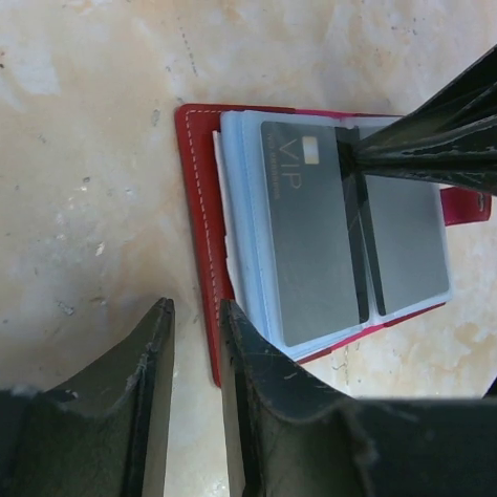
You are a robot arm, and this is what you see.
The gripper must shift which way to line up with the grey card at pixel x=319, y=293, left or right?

right

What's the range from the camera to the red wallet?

approx. 23.5cm

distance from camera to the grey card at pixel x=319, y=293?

approx. 18.2cm

